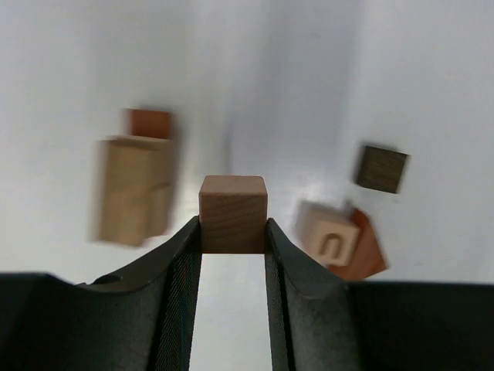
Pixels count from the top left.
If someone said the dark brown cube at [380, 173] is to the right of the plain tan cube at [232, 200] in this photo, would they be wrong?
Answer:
no
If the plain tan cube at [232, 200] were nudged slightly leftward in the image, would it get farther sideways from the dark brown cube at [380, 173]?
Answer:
yes
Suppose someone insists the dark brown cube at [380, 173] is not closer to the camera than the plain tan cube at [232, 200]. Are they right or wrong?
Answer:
right
